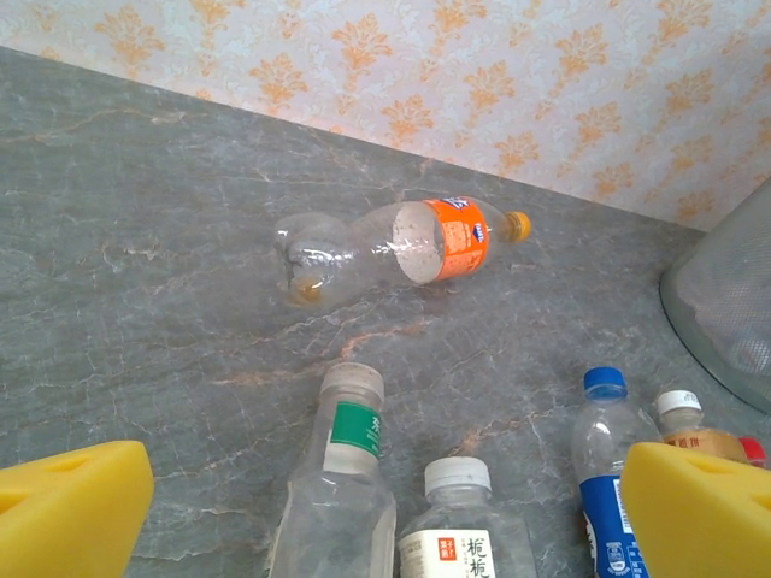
Which direction, left or right as seen in the image, should the white-labelled bottle at pixel 339,523 be nudged to get it closer to the blue-capped bottle at pixel 611,422?
a) right b) left
a) right
After a quarter turn clockwise, is the blue-capped bottle at pixel 611,422 above or below the white-labelled bottle at pixel 339,523?
a) above b) below
b) below
